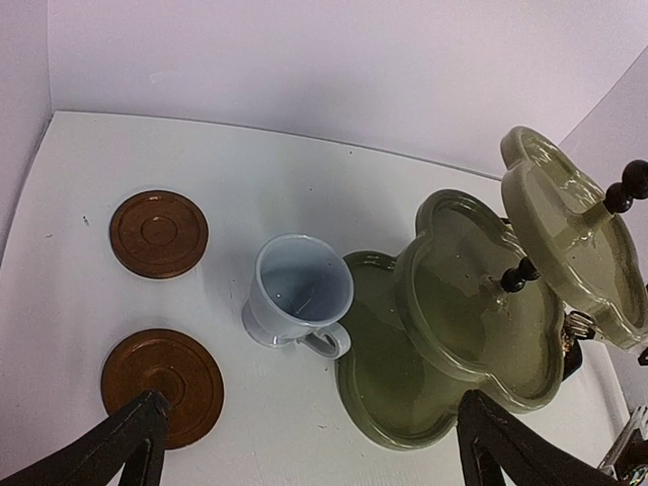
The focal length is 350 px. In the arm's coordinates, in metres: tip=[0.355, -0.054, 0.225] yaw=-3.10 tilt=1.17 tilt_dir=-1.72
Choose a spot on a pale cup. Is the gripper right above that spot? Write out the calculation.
Pale cup: pixel (300, 298)
Spot straight below the gripper: (212, 449)
Gap right in the picture: about 0.063 m
Gap up in the picture: about 0.149 m
Picture right, in the arm's axes = (cos(yaw), sin(yaw)) = (cos(-3.10), sin(-3.10)) = (-0.999, -0.042)
Picture up, in the arm's axes = (-sin(yaw), cos(yaw)) = (0.042, -0.999)
Move = gap right * picture right + gap up * picture up = 0.063 * (-0.999, -0.042) + 0.149 * (0.042, -0.999) = (-0.057, -0.151) m
New position = tip + move = (0.355, -0.054) + (-0.057, -0.151) = (0.298, -0.205) m
Length of the move = sqrt((-0.057)^2 + (-0.151)^2) = 0.161 m
Lined up (within 0.02 m)? 0.161 >= 0.02, so no
